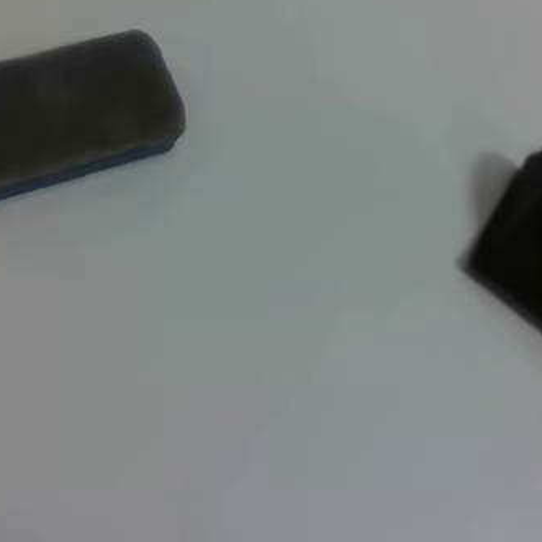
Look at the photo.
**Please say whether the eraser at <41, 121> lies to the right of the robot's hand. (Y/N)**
N

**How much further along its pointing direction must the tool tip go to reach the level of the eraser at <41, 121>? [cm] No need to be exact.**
29 cm

